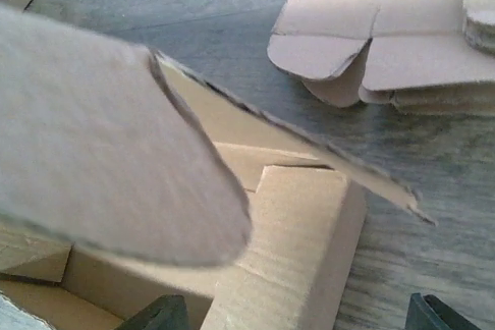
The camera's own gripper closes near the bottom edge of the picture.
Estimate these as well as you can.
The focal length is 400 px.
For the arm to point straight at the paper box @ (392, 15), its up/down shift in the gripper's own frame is 0.059 m up.
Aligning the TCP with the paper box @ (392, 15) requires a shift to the right.
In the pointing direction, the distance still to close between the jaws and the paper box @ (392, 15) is 0.164 m.
